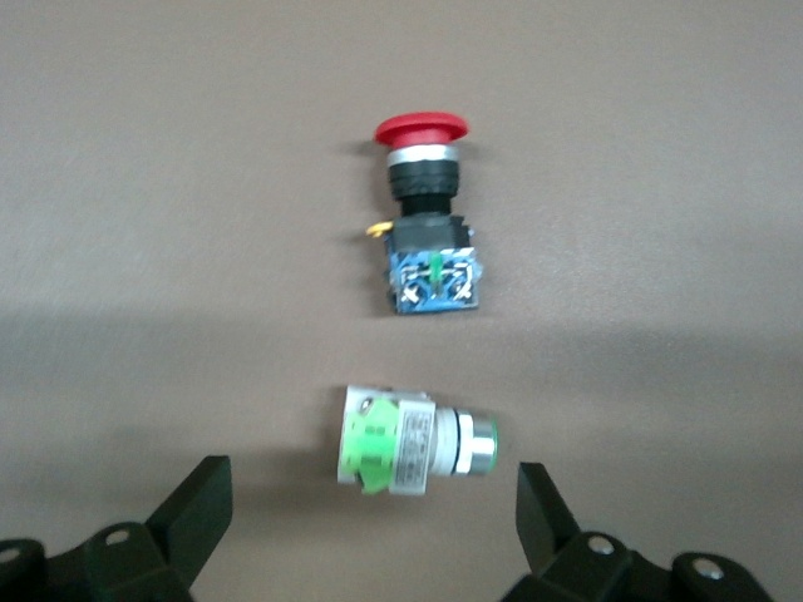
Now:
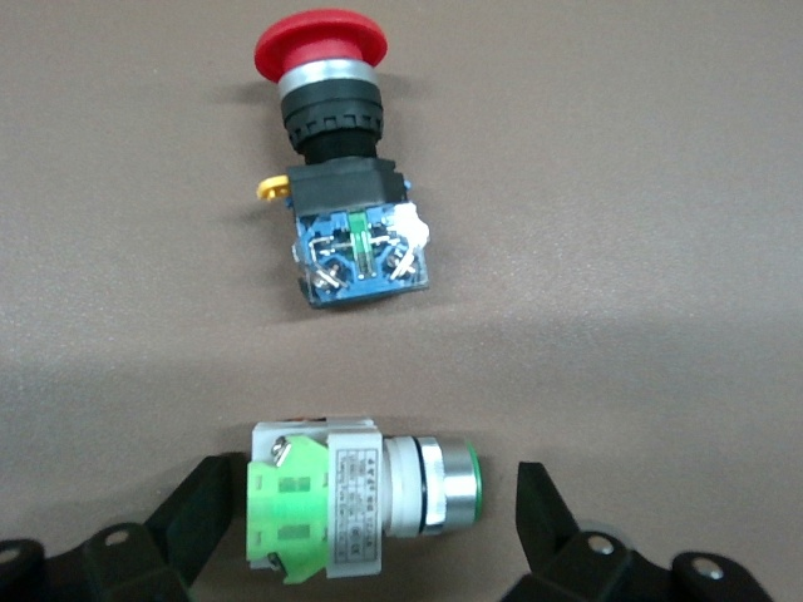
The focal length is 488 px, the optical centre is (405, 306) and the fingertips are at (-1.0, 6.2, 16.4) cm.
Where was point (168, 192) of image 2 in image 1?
[298, 216]
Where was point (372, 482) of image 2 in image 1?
[425, 435]
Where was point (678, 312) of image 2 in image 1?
[659, 341]
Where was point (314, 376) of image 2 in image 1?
[386, 357]
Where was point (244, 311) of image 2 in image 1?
[342, 307]
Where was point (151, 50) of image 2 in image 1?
[297, 112]
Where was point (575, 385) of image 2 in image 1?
[572, 386]
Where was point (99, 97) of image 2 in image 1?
[259, 144]
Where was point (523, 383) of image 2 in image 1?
[535, 379]
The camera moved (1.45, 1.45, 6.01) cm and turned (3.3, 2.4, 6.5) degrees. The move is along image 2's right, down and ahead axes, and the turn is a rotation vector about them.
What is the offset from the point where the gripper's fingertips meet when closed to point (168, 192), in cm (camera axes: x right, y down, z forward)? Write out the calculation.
Same point in image 1: (298, 216)
Lens distortion: small
Without the rotation = (298, 216) rotated by (-3.3, -2.4, -6.5) degrees = (269, 258)
Shift in x = 269 - 168 = 101 px
Pixels from centre = 269 - 405 = -136 px
Depth = (focal length × move right - pixels from centre × move ahead) / shift = (488 × 1.45 - (-136) × 6.01) / 101 = (707.6 - (-817.36)) / 101 = 1524.96 / 101 = 15.1 cm
Right of the camera = (x - centre x) × depth / focal length = (168 - 405) × 15.1 / 488 = -7.3 cm
Down from the camera = (y - centre y) × depth / focal length = (192 - 306) × 15.1 / 488 = -3.5 cm
From the fingertips = (right, down, depth) - fingertips = (-7.3, -3.5, 15.1) - (-1.0, 6.2, 16.4) = (-6.3, -9.7, -1.3) cm
Between the fingers? no
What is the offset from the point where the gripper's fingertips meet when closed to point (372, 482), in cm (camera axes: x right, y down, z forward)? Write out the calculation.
Same point in image 1: (425, 435)
Lens distortion: small
Without the rotation = (425, 435) rotated by (-3.3, -2.4, -6.5) degrees = (421, 463)
Shift in x = 421 - 372 = 49 px
Pixels from centre = 421 - 405 = 16 px
Depth = (focal length × move right - pixels from centre × move ahead) / shift = (488 × 1.45 - 16 × 6.01) / 49 = (707.6 - 96.16) / 49 = 611.44 / 49 = 12.5 cm
Right of the camera = (x - centre x) × depth / focal length = (372 - 405) × 12.5 / 488 = -0.8 cm
Down from the camera = (y - centre y) × depth / focal length = (482 - 306) × 12.5 / 488 = 4.5 cm
From the fingertips = (right, down, depth) - fingertips = (-0.8, 4.5, 12.5) - (-1.0, 6.2, 16.4) = (0.2, -1.7, -3.9) cm
Between the fingers? no
